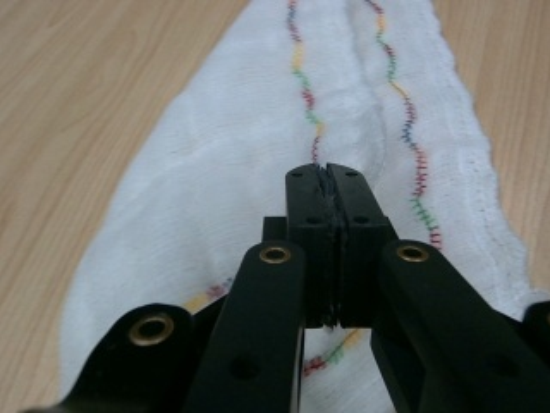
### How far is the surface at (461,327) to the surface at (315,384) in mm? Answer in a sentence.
It comes to 81 mm.

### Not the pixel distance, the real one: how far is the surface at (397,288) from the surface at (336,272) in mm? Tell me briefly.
23 mm

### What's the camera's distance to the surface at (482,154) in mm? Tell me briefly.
Maybe 153 mm.

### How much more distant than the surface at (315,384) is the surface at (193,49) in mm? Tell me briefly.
89 mm, approximately.

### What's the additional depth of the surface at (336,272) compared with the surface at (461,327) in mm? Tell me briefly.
33 mm.

